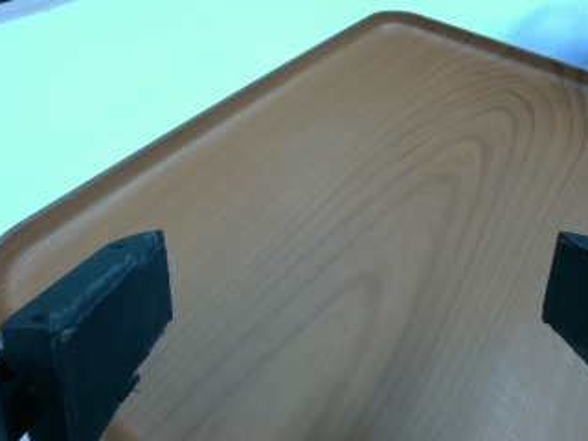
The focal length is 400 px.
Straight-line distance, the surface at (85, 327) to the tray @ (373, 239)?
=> about 15.6 cm
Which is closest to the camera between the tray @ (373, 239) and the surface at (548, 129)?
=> the tray @ (373, 239)
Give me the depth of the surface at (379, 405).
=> about 14.9 cm
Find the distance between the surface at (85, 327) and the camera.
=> about 6.3 cm
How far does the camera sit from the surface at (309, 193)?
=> about 22.2 cm
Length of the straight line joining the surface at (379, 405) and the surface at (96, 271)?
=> about 11.9 cm
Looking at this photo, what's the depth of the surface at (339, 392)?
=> about 15.2 cm
